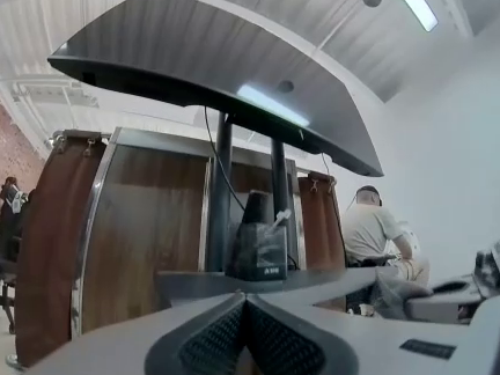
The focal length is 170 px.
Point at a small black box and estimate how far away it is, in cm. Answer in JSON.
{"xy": [258, 250], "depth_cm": 24.7}
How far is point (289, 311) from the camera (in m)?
0.080
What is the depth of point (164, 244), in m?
0.495
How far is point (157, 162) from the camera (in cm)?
57.3
